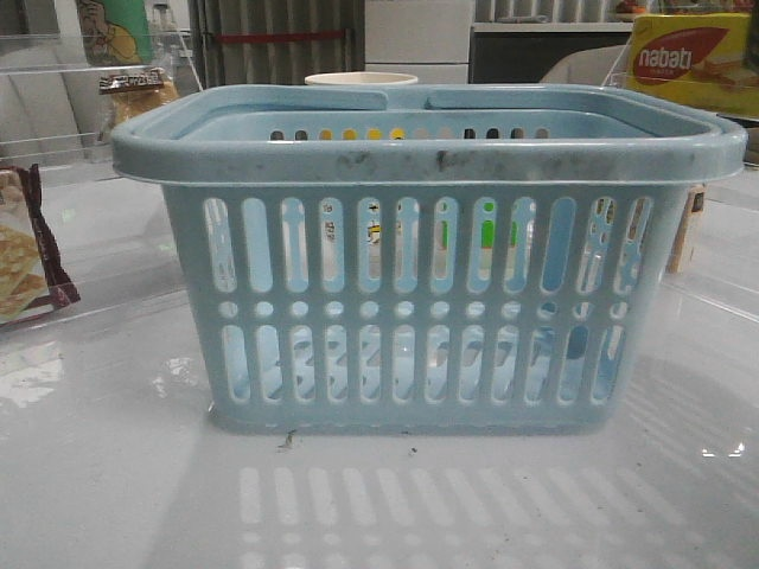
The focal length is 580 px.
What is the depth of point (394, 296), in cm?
31.1
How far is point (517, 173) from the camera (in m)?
0.259
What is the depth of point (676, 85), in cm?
61.9
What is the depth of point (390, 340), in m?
0.324
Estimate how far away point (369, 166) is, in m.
0.259
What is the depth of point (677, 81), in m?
0.617
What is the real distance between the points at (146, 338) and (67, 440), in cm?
12.5
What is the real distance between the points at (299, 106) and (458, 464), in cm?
29.8
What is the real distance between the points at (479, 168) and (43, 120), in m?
1.600
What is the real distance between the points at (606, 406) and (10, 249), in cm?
45.6
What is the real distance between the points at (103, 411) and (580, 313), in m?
0.302
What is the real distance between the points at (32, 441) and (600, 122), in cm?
44.1
